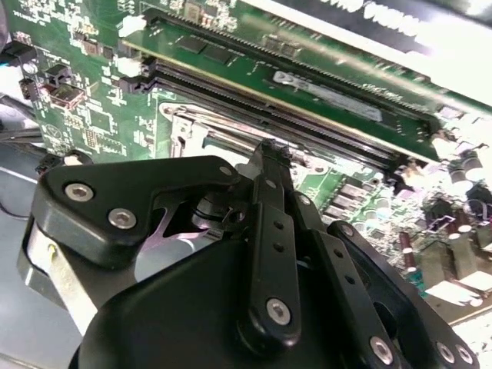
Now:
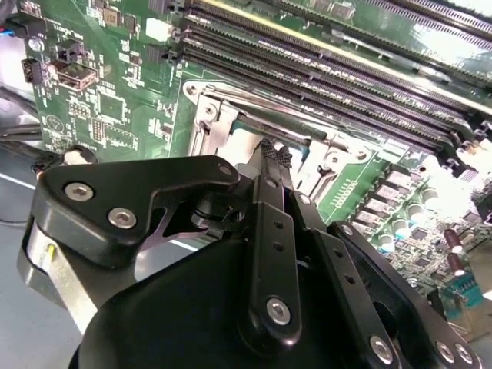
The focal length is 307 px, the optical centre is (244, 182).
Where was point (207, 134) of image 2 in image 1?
[183, 147]
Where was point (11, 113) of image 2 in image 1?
[17, 117]
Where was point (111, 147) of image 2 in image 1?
[103, 152]
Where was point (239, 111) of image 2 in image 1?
[209, 130]
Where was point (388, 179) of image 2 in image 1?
[343, 190]
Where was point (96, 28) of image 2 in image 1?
[80, 55]
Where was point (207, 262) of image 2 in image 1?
on the gripper
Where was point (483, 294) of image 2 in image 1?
[426, 290]
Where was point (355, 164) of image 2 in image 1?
[315, 175]
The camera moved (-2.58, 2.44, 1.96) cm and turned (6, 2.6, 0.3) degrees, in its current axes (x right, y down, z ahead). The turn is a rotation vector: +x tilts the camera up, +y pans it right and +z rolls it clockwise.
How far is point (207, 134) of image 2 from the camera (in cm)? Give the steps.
In image 1: (183, 147)
Lens distortion: small
Without the rotation = (183, 147) rotated by (-6, -2.6, -0.3) degrees = (169, 179)
Parallax in y = 179 − 134 = 45 px
Pixels from centre = 179 − 182 = -3 px
Depth = (focal length × move down − pixels from centre × move ahead) ÷ parallax = (307 × 2.44 − (-3) × 1.96) ÷ 45 = (749.08 − (-5.88)) ÷ 45 = 754.96 ÷ 45 = 16.8 cm
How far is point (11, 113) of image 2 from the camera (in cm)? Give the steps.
In image 1: (17, 117)
Lens distortion: small
Without the rotation = (17, 117) rotated by (-6, -2.6, -0.3) degrees = (-2, 150)
Parallax in y = 150 − 113 = 37 px
Pixels from centre = 150 − 182 = -32 px
Depth = (focal length × move down − pixels from centre × move ahead) ÷ parallax = (307 × 2.44 − (-32) × 1.96) ÷ 37 = (749.08 − (-62.72)) ÷ 37 = 811.8 ÷ 37 = 21.9 cm
